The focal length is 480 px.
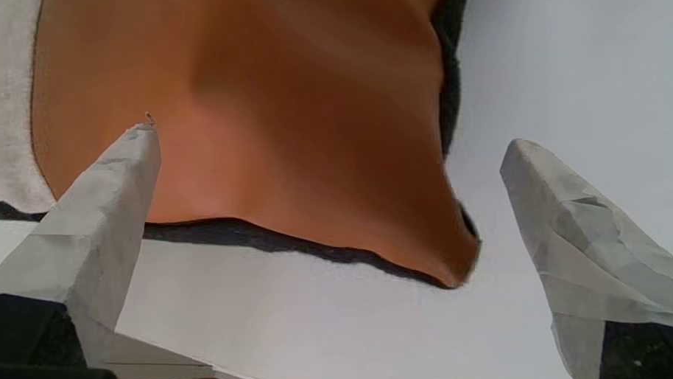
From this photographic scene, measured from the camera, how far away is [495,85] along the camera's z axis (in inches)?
8.43

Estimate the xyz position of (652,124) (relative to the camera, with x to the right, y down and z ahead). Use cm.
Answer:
(11.5, -2.4, 18.4)

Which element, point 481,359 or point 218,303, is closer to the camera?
point 481,359

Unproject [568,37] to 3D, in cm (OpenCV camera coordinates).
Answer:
(9.7, -6.4, 20.6)

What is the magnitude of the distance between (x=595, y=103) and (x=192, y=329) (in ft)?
0.718

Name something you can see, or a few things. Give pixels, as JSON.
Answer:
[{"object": "cushion", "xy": [258, 51]}]

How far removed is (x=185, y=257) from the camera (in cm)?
27.2

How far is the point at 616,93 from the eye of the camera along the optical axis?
192 millimetres

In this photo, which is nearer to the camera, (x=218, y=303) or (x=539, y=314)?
(x=539, y=314)

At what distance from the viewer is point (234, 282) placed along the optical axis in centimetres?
25.0

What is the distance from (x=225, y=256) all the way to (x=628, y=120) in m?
0.194

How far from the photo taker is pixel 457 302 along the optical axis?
0.200m

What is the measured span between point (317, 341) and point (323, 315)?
0.039 ft

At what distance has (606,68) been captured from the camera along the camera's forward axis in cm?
19.6

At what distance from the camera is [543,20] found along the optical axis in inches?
8.41

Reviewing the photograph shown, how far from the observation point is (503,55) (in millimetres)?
217

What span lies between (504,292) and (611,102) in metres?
0.084
